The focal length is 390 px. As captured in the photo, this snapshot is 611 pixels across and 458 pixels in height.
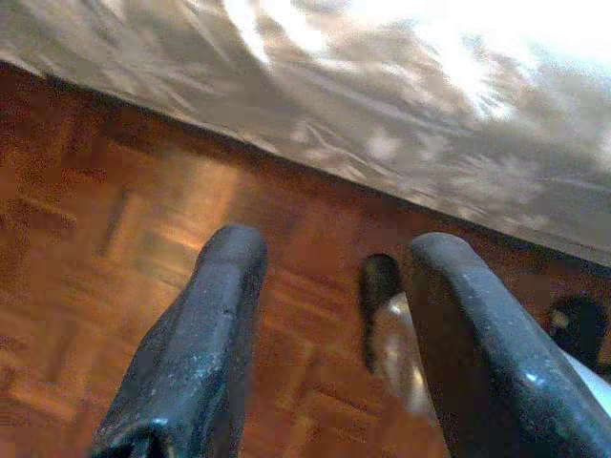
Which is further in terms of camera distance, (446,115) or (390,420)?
(390,420)

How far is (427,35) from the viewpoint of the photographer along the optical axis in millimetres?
265

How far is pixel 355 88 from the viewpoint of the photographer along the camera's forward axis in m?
0.301

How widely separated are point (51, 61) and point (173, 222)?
0.980ft

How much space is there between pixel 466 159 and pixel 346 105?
0.117 m

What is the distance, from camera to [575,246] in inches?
16.37

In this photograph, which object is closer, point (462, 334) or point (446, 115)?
point (462, 334)

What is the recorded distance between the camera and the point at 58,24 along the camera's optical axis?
354 millimetres

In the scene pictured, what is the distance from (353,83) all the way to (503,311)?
265mm

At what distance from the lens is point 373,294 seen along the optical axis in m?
0.645

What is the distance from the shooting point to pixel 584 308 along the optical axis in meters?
0.644

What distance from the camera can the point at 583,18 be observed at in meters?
0.249

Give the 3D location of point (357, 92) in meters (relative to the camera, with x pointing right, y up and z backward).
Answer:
(0.042, 0.109, -0.304)

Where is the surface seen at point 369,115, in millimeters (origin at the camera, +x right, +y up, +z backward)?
(55, 96, -324)

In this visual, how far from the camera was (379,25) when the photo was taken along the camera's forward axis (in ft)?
0.878

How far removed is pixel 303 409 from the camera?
2.197 feet

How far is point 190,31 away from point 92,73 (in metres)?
0.205

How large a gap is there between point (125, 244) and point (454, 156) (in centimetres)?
57.5

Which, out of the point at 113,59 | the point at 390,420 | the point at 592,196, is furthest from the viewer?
the point at 390,420

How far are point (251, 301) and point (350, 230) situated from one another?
0.598m

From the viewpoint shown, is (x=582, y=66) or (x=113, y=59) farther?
(x=113, y=59)

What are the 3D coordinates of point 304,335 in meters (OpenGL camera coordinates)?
(-0.001, -0.183, -0.669)

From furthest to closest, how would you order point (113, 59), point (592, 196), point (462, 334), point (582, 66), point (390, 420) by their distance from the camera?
point (390, 420), point (113, 59), point (592, 196), point (582, 66), point (462, 334)
